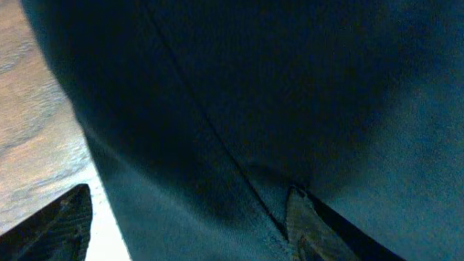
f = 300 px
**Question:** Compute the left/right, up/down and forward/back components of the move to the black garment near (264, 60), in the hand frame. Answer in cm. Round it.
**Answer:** 2 cm right, 4 cm up, 2 cm forward.

